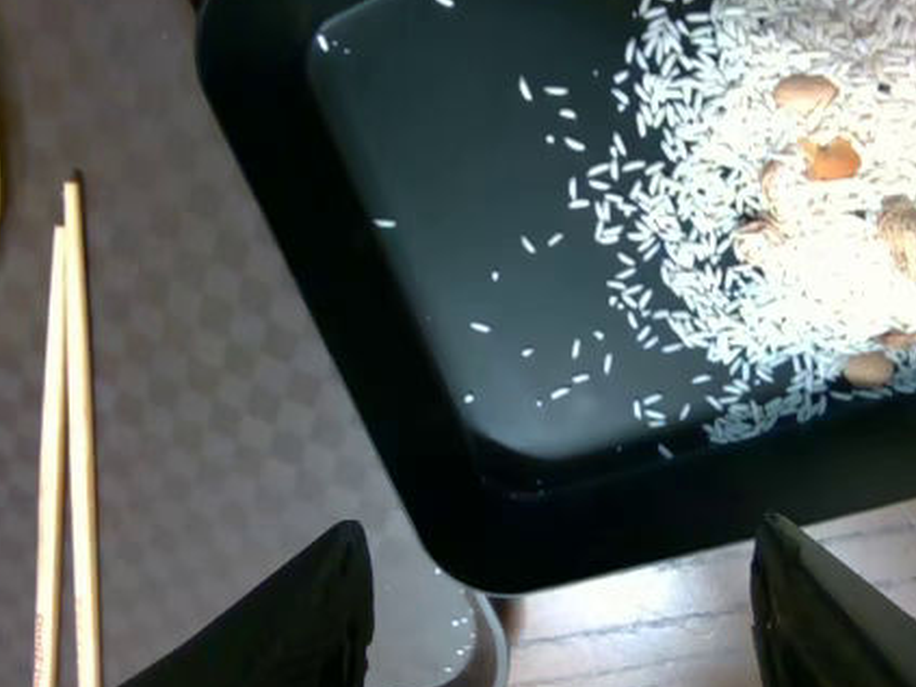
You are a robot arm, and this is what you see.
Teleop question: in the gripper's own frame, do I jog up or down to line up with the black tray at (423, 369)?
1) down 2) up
1
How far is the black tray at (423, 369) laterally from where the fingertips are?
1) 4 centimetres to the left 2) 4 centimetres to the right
1
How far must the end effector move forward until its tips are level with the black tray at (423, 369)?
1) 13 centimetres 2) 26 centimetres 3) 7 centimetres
1
